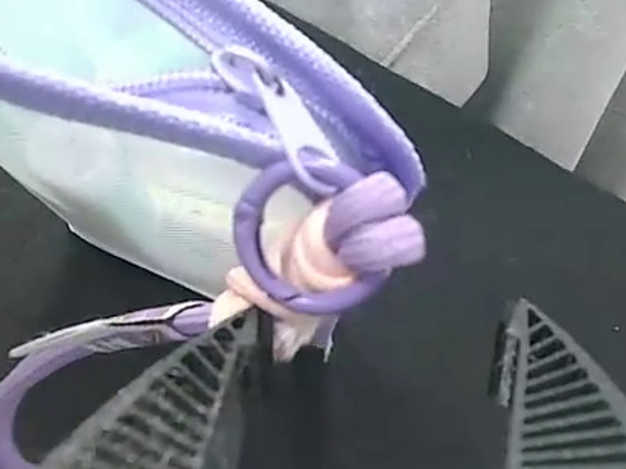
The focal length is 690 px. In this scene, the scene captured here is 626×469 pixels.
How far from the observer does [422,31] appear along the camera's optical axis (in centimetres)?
50.0

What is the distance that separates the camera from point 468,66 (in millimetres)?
545

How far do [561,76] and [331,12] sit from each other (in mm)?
215

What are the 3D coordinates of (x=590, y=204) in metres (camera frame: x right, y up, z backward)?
(0.162, 0.017, -0.402)

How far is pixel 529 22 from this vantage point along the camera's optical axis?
1.832 feet

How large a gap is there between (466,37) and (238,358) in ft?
1.491

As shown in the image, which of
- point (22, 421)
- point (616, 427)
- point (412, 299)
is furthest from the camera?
point (412, 299)

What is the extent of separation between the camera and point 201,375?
113 mm

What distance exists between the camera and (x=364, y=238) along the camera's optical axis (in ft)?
0.365

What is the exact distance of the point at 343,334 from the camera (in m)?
0.303

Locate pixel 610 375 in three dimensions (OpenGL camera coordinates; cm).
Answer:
(13.7, -6.5, -31.9)

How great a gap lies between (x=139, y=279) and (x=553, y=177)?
252 millimetres

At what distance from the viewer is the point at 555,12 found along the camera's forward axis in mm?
547

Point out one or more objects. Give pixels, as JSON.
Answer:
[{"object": "ring", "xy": [245, 253]}, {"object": "cord knot", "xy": [363, 227]}]

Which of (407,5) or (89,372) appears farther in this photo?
(407,5)

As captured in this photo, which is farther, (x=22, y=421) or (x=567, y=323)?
(x=567, y=323)

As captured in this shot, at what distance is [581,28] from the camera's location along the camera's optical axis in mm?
547
